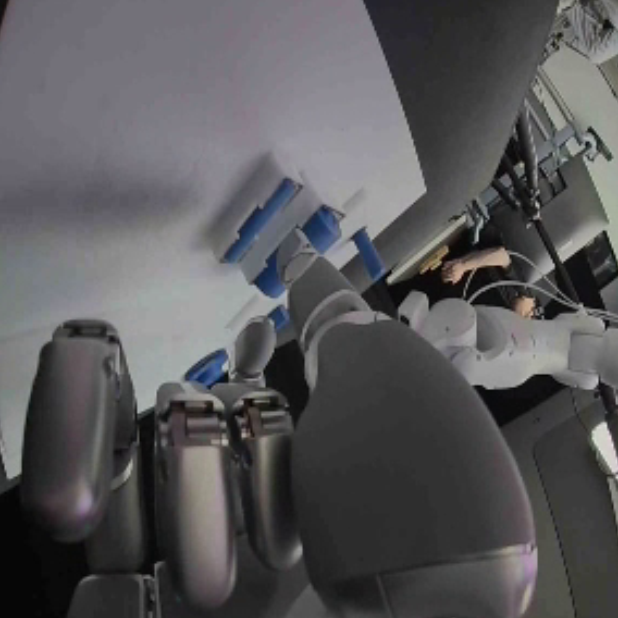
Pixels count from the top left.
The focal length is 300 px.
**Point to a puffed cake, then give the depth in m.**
not in view

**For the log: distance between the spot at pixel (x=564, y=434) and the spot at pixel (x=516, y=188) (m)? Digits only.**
2.686

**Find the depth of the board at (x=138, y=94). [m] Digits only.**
0.072

